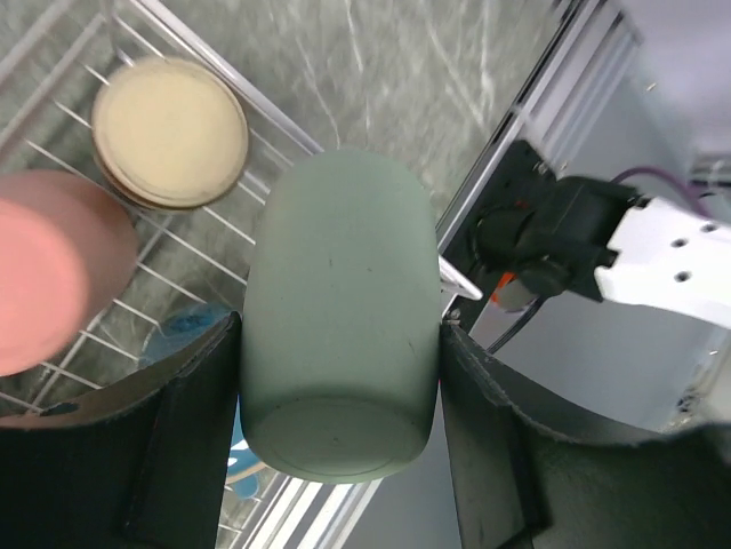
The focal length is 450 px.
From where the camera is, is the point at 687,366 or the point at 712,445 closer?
the point at 712,445

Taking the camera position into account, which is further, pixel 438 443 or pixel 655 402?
pixel 655 402

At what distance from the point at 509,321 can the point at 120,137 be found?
406mm

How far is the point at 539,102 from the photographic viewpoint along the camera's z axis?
451 mm

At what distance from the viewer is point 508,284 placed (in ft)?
1.477

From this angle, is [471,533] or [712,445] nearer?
[712,445]

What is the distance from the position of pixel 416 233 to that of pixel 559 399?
0.070m

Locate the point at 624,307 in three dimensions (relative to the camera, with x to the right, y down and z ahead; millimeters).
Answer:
(331, 38, 565)

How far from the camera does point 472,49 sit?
1.341 feet

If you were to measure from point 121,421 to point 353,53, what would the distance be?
35.7cm

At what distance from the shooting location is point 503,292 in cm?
45.6

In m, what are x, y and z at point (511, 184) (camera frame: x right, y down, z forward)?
(0.145, -0.091, 0.440)

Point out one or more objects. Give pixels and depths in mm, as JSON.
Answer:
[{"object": "pink cup", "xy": [51, 269], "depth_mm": 147}, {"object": "short brown cup", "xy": [169, 132], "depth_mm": 195}, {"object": "sage green cup", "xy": [337, 365], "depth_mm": 111}]

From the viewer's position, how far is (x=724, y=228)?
270mm

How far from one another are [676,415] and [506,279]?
43.5cm

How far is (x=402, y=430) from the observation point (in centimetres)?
11.7

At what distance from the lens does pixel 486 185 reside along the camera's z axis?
1.409 feet

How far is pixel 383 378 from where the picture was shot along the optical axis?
4.41 inches
